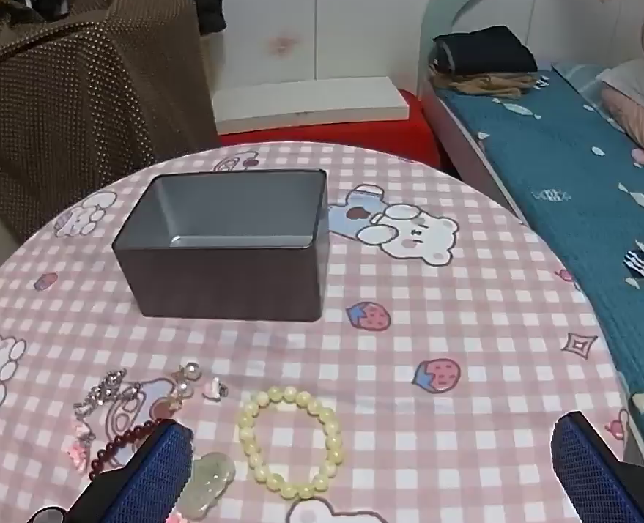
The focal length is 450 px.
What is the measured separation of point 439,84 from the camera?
140.5 cm

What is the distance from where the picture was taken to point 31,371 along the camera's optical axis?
297mm

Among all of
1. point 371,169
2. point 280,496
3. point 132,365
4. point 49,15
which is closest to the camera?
point 280,496

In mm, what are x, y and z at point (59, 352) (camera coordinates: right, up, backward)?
(-209, -67, -311)

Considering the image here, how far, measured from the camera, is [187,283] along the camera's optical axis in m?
0.304

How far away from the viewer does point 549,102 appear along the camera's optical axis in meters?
1.322

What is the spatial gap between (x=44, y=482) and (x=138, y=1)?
0.993 m

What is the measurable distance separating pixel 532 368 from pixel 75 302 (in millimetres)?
367

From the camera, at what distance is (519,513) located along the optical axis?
0.205 m

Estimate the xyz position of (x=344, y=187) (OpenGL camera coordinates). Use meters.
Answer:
(0.022, 0.074, -0.448)

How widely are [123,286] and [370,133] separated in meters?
1.134

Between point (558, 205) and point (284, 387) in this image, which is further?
point (558, 205)

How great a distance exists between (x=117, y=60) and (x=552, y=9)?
151.6cm

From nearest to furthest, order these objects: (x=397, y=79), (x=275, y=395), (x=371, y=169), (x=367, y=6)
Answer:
(x=275, y=395)
(x=371, y=169)
(x=367, y=6)
(x=397, y=79)

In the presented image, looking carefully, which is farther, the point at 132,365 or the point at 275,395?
the point at 132,365

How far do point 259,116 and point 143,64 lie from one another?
1.776ft

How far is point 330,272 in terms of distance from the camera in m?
0.358

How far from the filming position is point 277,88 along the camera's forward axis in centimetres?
153.8

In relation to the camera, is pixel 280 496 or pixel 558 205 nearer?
pixel 280 496

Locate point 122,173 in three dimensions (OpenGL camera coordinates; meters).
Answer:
(-0.421, 0.189, -0.879)

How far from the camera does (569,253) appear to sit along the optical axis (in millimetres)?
782

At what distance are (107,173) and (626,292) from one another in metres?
1.044

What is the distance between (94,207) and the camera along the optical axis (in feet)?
1.499
